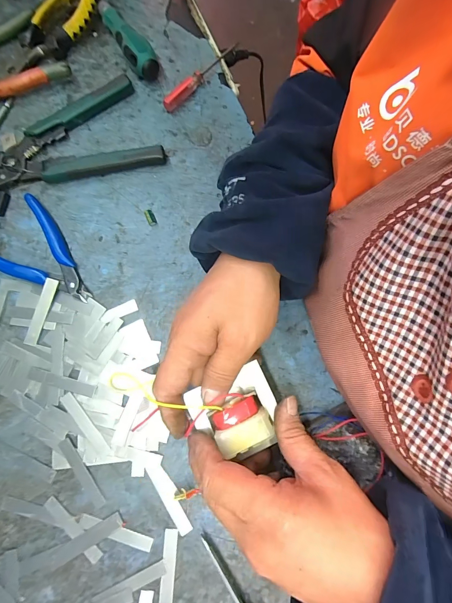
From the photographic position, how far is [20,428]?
303 millimetres

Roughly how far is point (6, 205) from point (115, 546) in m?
0.34

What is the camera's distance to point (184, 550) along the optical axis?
28.3 cm

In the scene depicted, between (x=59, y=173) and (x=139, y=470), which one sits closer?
(x=139, y=470)

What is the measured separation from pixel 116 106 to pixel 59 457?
36.9 centimetres

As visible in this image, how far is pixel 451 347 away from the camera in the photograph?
0.17 m

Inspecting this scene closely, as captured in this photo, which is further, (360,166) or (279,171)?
(279,171)

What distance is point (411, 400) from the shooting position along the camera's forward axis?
204 mm

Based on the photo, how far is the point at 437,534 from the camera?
0.19 m

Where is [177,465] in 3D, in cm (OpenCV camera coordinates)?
(-4.4, 14.7, 29.4)

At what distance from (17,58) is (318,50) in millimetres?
336

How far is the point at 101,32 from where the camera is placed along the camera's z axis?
0.38 m

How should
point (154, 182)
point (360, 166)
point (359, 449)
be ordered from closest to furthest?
point (360, 166), point (359, 449), point (154, 182)

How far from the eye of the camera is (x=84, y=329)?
314mm

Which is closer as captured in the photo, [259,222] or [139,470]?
[259,222]

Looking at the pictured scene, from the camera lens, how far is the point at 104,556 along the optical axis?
0.933 feet

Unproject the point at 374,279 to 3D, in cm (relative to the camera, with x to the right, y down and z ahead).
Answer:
(9.3, -1.4, 19.7)

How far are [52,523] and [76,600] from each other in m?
0.06

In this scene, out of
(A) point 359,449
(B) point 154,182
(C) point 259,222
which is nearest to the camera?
(C) point 259,222

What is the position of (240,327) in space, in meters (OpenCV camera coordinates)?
(0.010, 0.018, 0.222)

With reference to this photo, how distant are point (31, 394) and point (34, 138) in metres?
0.26

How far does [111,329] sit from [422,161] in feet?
0.92

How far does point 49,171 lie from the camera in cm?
33.1
